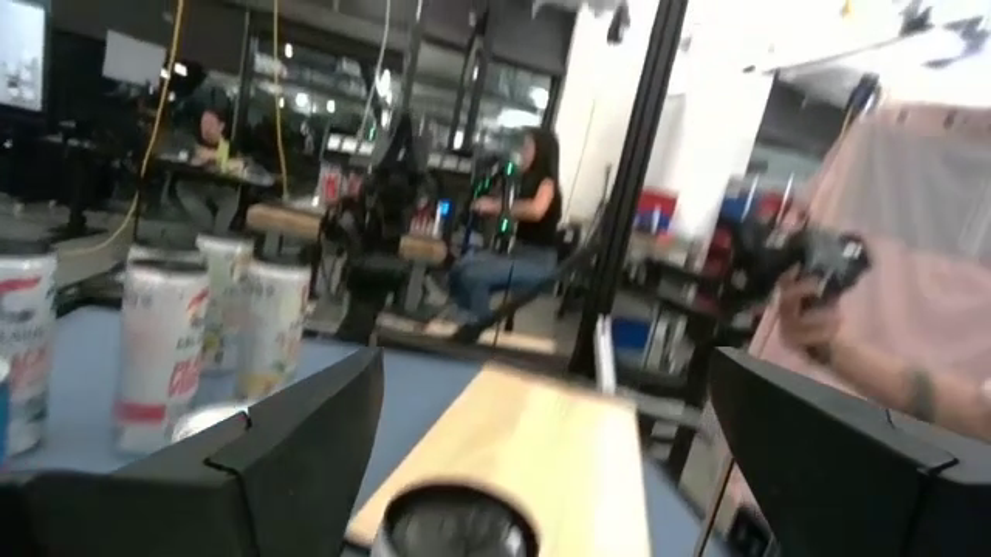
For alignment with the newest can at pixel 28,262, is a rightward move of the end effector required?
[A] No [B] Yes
A
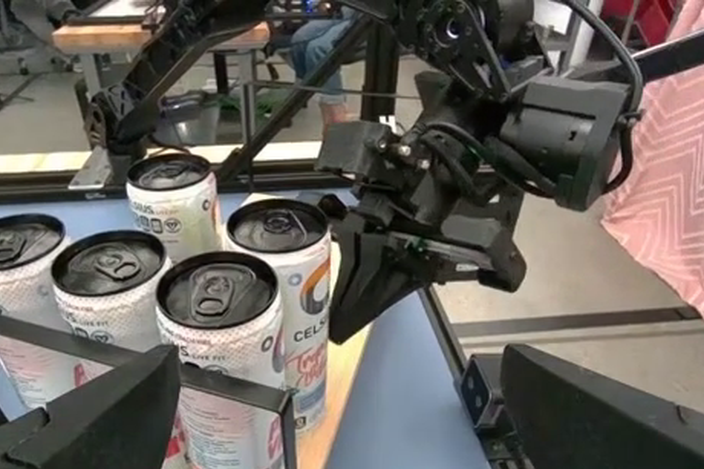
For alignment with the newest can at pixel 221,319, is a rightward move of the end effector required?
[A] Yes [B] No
B
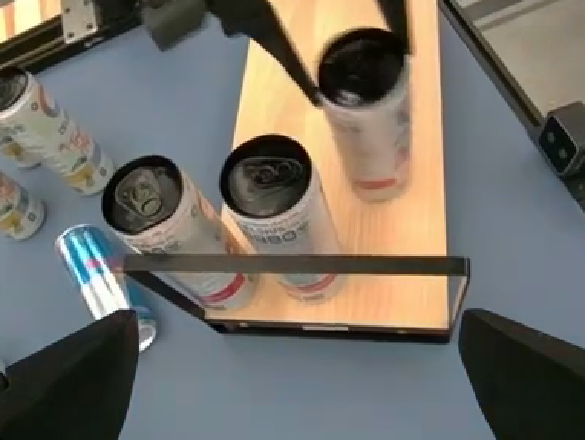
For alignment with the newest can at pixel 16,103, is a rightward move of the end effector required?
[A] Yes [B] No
B
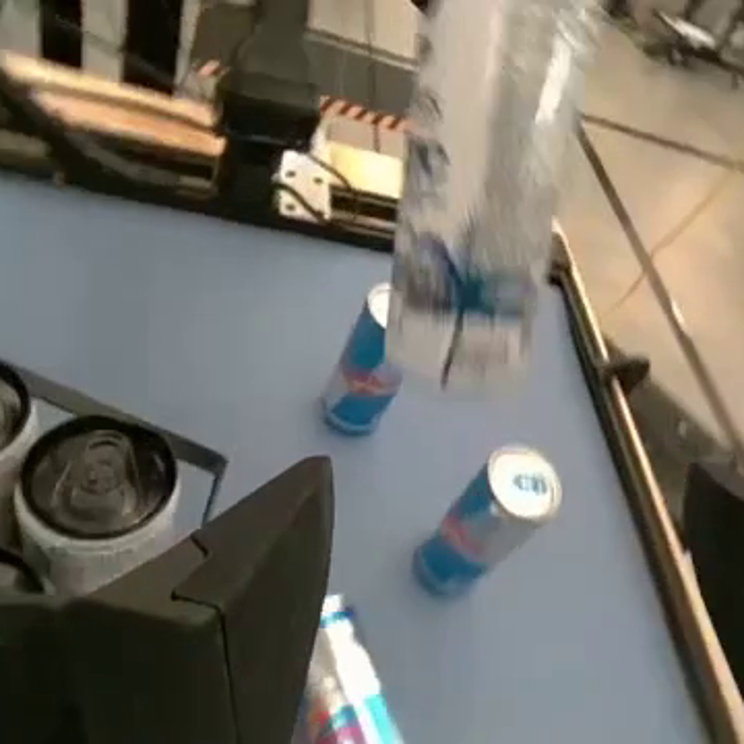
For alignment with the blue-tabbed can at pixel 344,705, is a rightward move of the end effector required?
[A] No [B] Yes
A
